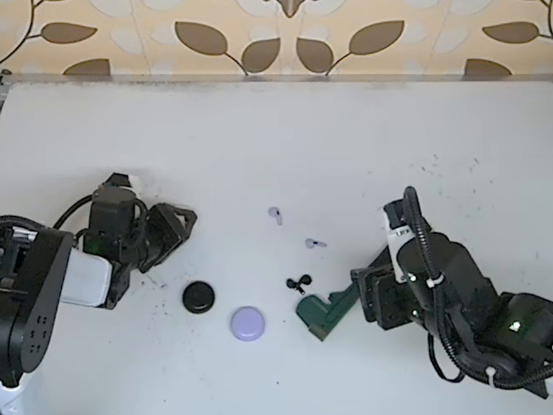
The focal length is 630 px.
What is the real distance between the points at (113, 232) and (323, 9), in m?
0.577
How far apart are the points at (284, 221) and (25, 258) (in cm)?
51.7
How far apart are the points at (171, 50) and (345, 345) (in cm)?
63.0
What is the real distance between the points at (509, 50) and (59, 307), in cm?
97.8
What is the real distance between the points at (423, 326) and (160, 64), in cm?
75.7
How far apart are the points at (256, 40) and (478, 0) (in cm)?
41.0
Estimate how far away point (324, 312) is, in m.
0.906
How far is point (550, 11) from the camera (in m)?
1.136
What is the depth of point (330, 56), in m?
1.226
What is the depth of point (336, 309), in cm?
91.2
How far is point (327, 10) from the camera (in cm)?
113.5
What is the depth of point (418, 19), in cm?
115.5
